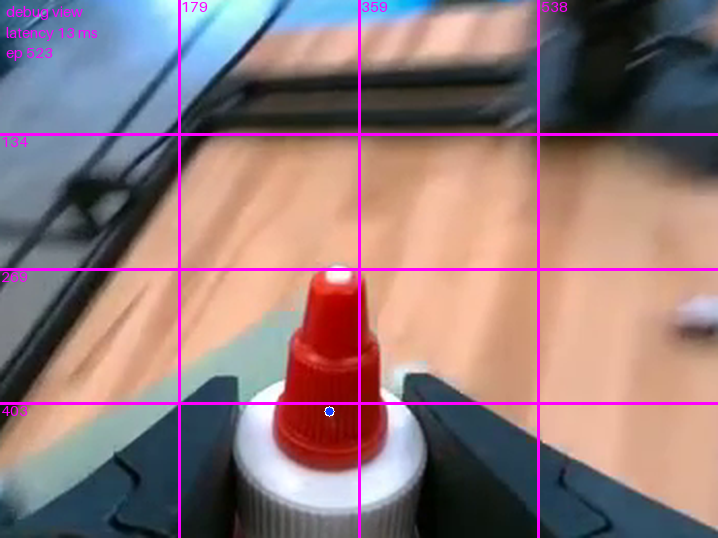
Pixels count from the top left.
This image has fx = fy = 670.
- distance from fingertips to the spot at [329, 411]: 3 cm
